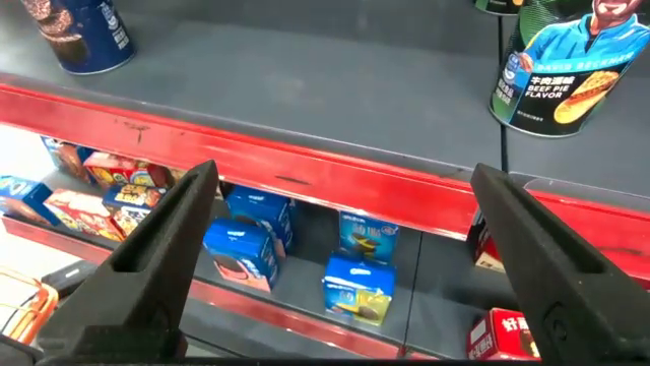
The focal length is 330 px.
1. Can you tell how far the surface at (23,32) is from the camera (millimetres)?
353 mm
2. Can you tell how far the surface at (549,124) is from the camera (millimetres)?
213 mm
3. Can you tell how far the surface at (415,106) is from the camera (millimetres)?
251 mm
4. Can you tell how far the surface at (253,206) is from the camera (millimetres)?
535 mm
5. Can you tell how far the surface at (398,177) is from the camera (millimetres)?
220 mm
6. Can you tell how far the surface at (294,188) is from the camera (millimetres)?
252 mm
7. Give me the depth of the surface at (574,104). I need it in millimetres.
201 mm
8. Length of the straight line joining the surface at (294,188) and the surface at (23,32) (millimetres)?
357 mm
